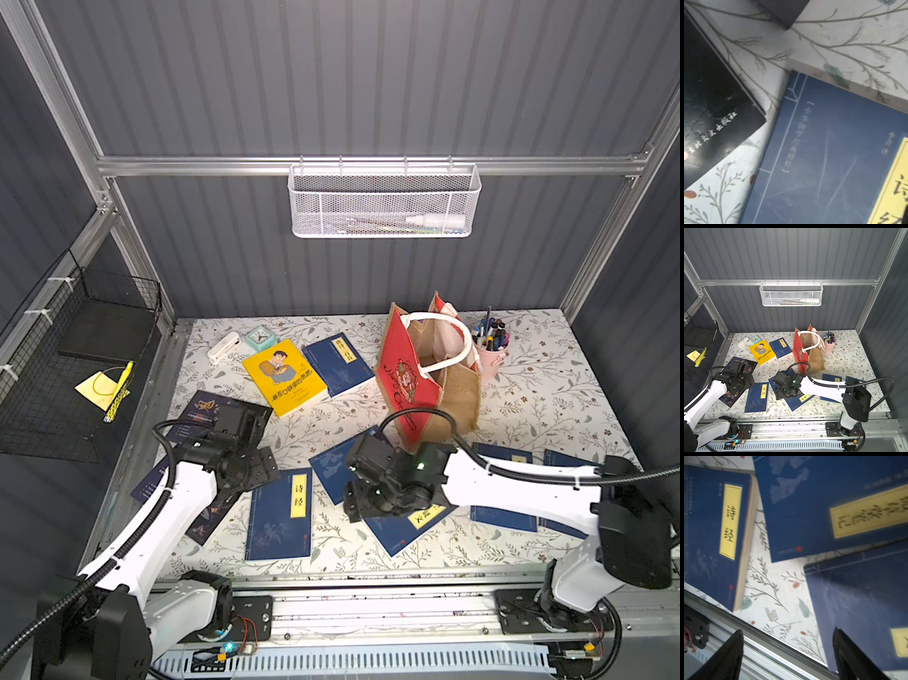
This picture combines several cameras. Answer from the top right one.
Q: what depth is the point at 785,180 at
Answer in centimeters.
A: 17.0 centimeters
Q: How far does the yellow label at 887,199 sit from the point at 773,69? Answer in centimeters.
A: 11.8 centimeters
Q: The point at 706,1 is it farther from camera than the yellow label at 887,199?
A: no
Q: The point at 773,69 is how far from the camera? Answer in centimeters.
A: 15.7 centimeters
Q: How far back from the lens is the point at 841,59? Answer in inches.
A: 6.4 inches
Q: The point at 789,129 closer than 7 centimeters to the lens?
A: no
